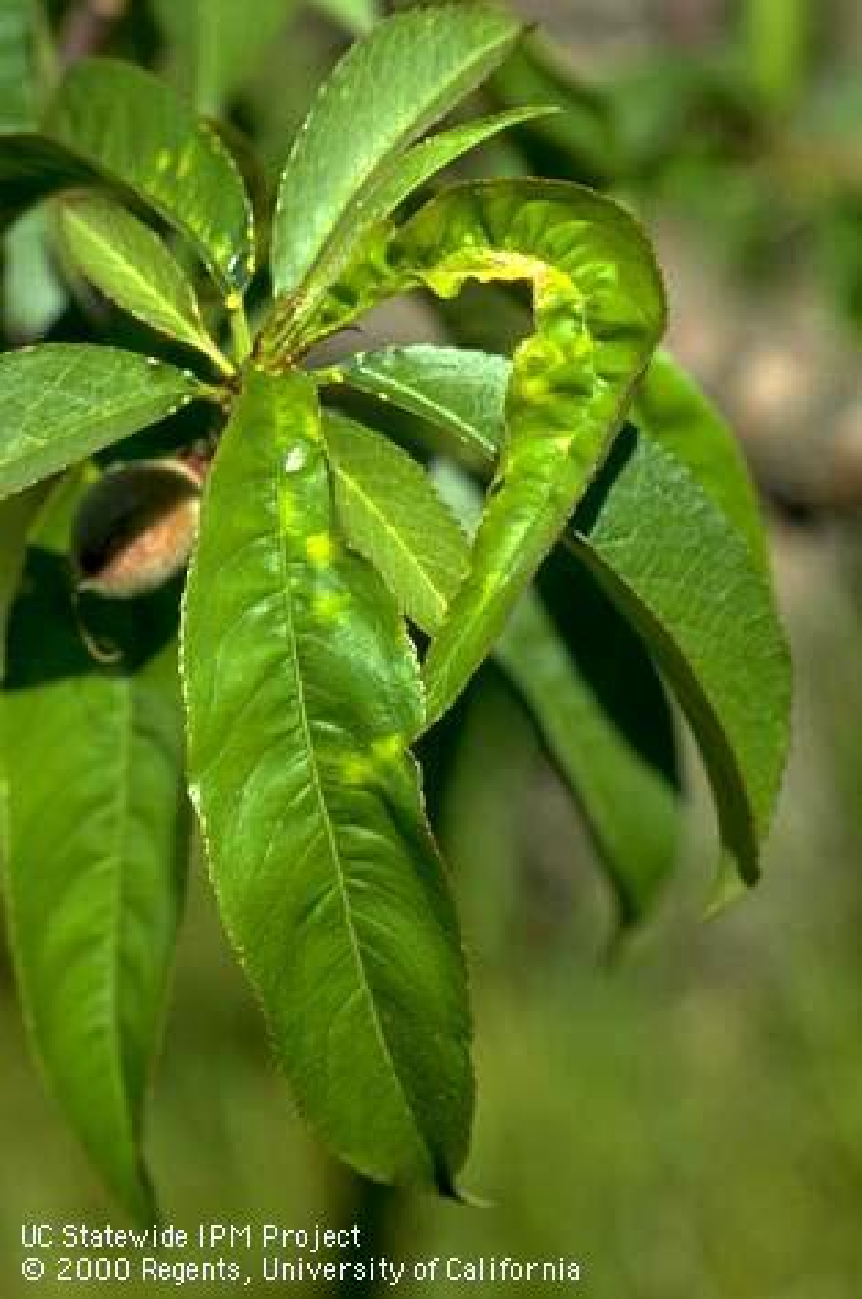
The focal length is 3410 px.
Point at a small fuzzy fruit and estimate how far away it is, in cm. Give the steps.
Position in the image: (135, 528)
Edge pixels: (89, 589), (185, 462)
Span in the image = √((185 - 89)² + (589 - 462)²) = 159 px
Real span ≈ 2.4 cm
Depth = focal length × real span / span in the image = 3410 × 2.4 / 159 = 51.5 cm
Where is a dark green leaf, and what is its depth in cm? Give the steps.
Position in the image: (322, 800)
Edge pixels: (251, 377), (399, 1179)
Span in the image = √((399 - 251)² + (1179 - 377)²) = 816 px
Real span ≈ 10.9 cm
Depth = focal length × real span / span in the image = 3410 × 10.9 / 816 = 45.6 cm
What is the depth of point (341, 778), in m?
0.46
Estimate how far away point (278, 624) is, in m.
0.46
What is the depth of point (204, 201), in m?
0.51
